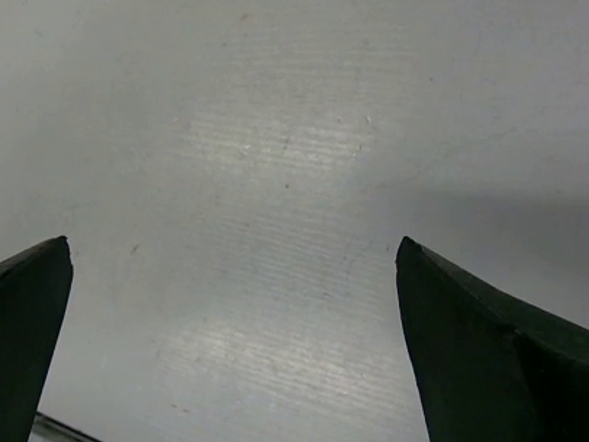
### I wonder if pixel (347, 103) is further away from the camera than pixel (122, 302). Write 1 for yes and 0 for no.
0

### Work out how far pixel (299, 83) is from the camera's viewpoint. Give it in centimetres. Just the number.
29.1

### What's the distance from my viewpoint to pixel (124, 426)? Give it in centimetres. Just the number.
31.4

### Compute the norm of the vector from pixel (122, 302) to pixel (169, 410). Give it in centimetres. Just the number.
6.6

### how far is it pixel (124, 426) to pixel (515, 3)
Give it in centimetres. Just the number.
29.1

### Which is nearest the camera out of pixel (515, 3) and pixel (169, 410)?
pixel (515, 3)

